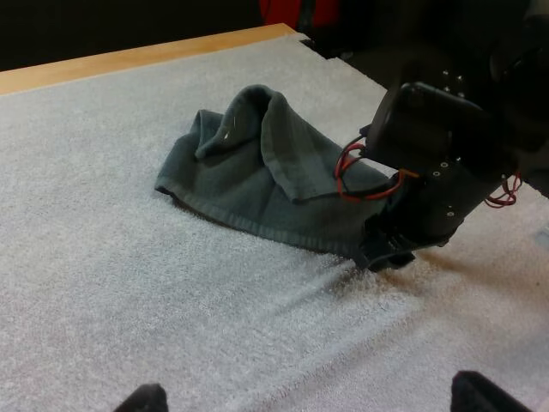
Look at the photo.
What's nearer the camera in this picture, the point at <148, 71> or the point at <233, 379>? Use a full sentence.
Answer:
Between the point at <233, 379> and the point at <148, 71>, the nearer to the camera turns out to be the point at <233, 379>.
Looking at this photo, what's the depth of the point at <372, 94>? Answer in cm. Use a full sentence.
Answer:
The camera is separated from the point at <372, 94> by 78.0 cm.
Find the distance between the point at <365, 347> and the camera. Answer in cm. Use a full sentence.
Answer:
The distance from the camera to the point at <365, 347> is 47.9 cm.
So how far away from us is the point at <52, 284> in this picture? Answer in cm. Use a full sentence.
Answer:
The point at <52, 284> lies at roughly 47.9 cm from the camera.
What's the length of the vector from the point at <148, 71> to the point at <278, 261>? Answer in cm. Use a full sentence.
Answer:
The distance separating the point at <148, 71> and the point at <278, 261> is roughly 37.9 cm.
Taking 100 cm as the threshold, is the point at <375, 298> beyond it from the camera? True or false?
Answer:
False
Distance of the point at <278, 261> from the lens? Answer in cm. Use a full sentence.
Answer:
The distance from the camera to the point at <278, 261> is 53.4 cm.
If you measured straight from the point at <233, 379> to the point at <365, 347> with a ruler, what would you get? Answer in cm. Use a full sentence.
Answer:
In the real scene, the point at <233, 379> and the point at <365, 347> are separated by 12.4 cm, point to point.
